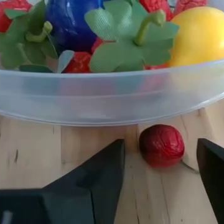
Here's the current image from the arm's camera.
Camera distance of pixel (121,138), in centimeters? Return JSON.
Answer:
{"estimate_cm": 10.7}
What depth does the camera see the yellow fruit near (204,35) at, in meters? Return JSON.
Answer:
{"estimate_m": 0.087}
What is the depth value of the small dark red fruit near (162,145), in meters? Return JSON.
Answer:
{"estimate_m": 0.095}
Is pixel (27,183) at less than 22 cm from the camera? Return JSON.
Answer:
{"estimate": true}
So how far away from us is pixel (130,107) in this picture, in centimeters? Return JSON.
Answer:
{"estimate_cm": 7.8}
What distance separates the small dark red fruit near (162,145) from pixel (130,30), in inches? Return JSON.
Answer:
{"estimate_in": 2.1}
